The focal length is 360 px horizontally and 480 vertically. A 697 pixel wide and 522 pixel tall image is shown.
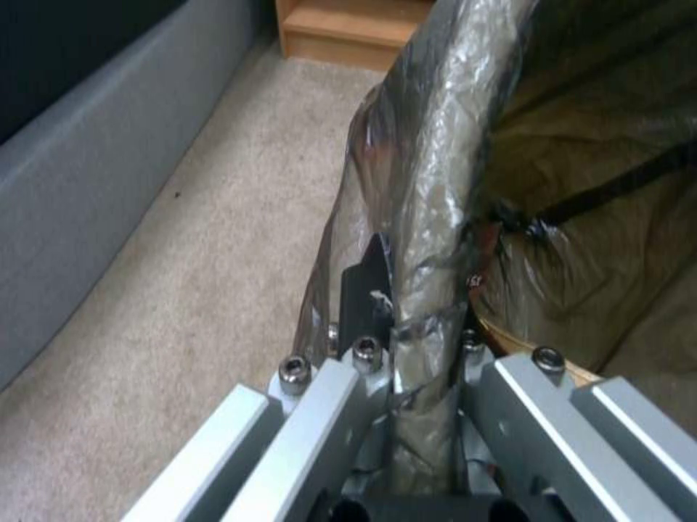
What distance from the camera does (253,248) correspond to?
595mm

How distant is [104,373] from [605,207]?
589mm

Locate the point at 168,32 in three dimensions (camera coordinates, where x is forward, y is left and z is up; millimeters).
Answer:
(590, 300, 294)

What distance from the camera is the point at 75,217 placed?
48.6cm

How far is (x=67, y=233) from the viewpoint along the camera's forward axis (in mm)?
482

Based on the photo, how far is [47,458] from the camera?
0.432 metres

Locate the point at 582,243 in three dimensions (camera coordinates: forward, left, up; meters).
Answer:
(0.260, -0.174, 0.012)

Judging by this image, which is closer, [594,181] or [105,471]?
[594,181]

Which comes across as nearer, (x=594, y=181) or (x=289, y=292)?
(x=594, y=181)

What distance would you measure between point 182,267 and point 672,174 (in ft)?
1.949

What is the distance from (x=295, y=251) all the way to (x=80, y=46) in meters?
0.359

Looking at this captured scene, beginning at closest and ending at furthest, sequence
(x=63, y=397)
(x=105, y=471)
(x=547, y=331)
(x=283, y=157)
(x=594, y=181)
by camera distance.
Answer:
1. (x=594, y=181)
2. (x=547, y=331)
3. (x=105, y=471)
4. (x=63, y=397)
5. (x=283, y=157)

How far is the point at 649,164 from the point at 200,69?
725 millimetres

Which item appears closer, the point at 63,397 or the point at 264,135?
the point at 63,397

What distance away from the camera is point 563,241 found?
0.263 metres

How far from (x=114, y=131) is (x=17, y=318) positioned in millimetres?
225

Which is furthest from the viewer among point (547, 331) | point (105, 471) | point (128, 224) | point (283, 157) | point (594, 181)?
point (283, 157)

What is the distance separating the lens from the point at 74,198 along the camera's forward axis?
0.478 meters

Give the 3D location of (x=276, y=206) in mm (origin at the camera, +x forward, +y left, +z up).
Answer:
(642, 127, 79)

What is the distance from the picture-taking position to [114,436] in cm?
44.4

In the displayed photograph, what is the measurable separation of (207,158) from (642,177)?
2.255 feet

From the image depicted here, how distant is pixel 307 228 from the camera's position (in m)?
0.616

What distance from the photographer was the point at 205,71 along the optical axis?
0.723 meters
